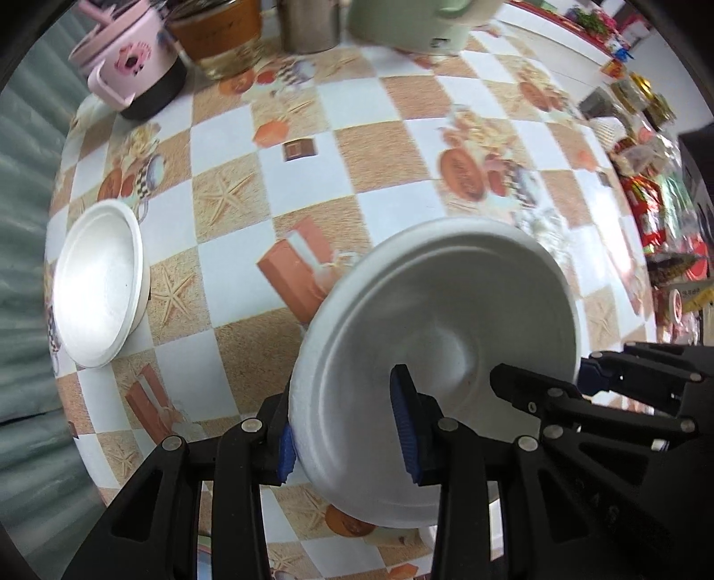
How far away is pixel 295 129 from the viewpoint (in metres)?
0.161

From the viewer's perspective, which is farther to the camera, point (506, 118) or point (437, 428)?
point (506, 118)

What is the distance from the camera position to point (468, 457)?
0.207 ft

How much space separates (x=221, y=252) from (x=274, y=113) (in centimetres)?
11.1

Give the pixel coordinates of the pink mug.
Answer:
(130,57)

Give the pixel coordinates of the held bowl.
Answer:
(442,312)

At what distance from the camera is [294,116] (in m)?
0.162

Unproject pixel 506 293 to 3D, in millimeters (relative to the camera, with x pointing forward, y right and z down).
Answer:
(123, 77, -5)

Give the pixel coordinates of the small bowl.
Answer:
(97, 285)

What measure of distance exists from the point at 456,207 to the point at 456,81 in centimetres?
12.9

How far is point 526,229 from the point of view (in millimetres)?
161

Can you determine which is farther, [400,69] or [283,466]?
[400,69]

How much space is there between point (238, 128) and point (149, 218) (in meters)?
0.095

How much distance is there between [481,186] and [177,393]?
25.2 cm

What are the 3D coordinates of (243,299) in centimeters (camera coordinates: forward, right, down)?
(15.8, -6.6, -0.3)

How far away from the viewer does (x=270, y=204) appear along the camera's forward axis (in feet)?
0.524

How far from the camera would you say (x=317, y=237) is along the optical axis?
0.160 meters

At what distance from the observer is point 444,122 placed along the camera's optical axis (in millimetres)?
163

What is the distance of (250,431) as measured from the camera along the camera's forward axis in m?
0.076
